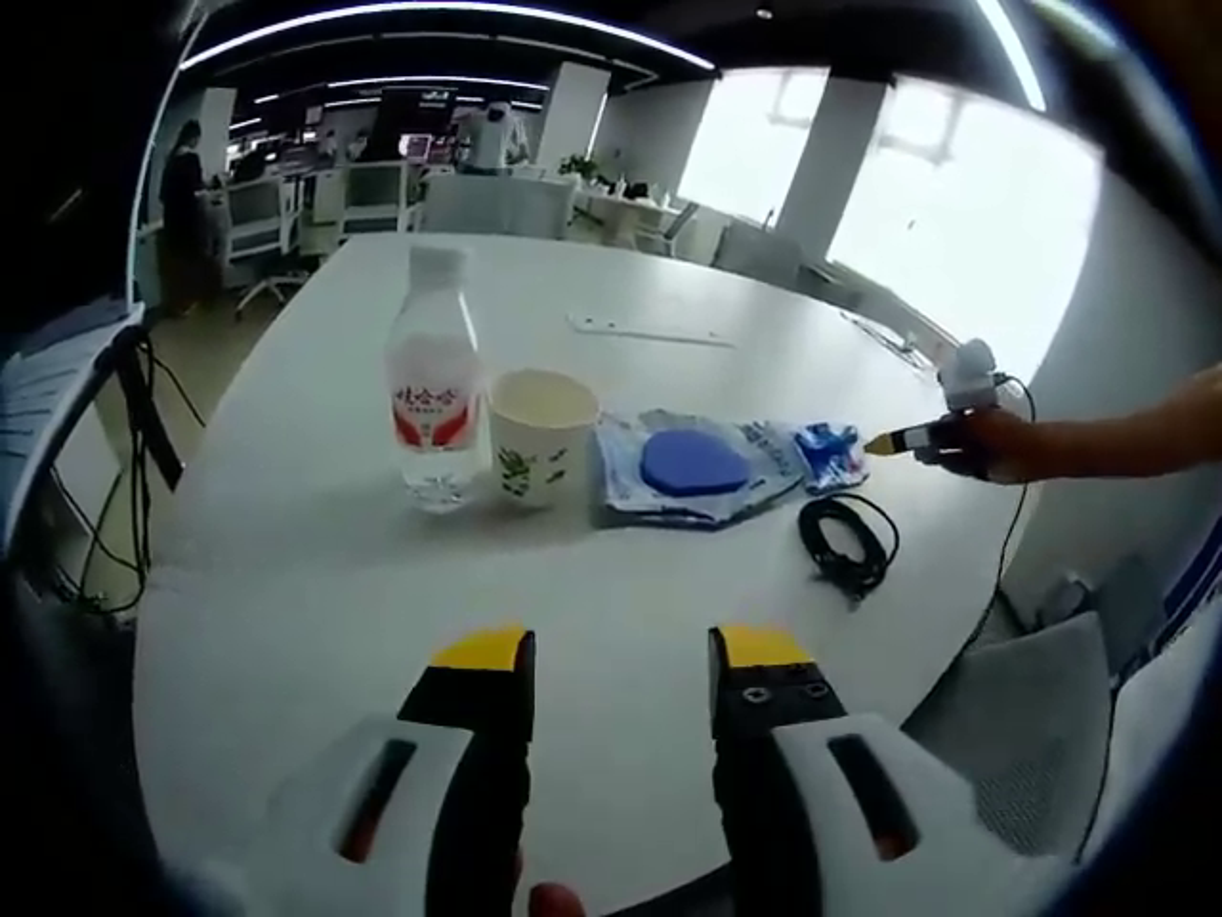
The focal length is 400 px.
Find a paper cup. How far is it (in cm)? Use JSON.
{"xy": [541, 436], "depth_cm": 23.5}
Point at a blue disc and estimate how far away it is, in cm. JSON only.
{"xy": [694, 465], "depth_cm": 35.1}
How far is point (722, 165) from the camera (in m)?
3.381
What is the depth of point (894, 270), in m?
2.147
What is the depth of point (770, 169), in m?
2.894
